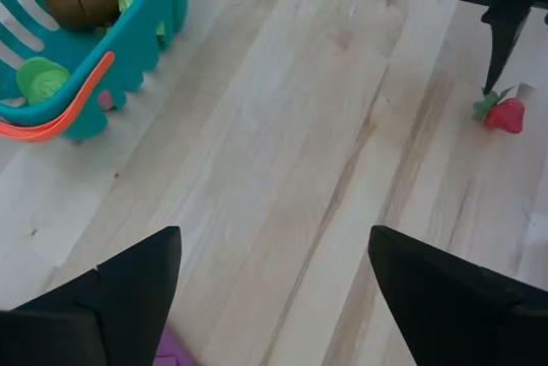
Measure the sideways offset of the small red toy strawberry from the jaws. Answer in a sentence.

The left/right displacement of the small red toy strawberry relative to the tool tip is 9.6 inches to the right.

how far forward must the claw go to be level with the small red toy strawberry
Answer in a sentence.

Projected onto the approach axis, the distance from the fingertips to the small red toy strawberry comes to 9.2 inches.

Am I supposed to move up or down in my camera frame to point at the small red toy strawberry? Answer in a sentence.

To aim directly at the small red toy strawberry, the end effector must shift, in its own camera frame, up.

